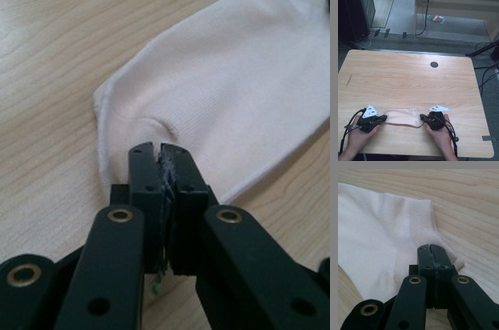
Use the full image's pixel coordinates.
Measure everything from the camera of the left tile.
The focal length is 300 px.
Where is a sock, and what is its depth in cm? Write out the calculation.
Location: (248, 88)
Opposite edges: (181, 22), (285, 156)
Span in pixels = sqrt((285 - 181)^2 + (156 - 22)^2) = 170 px
Actual span: about 7.5 cm
Depth = focal length * actual span / span in pixels = 300 * 7.5 / 170 = 13.2 cm
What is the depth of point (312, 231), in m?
0.115
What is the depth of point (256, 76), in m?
0.143
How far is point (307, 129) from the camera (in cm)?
13.0
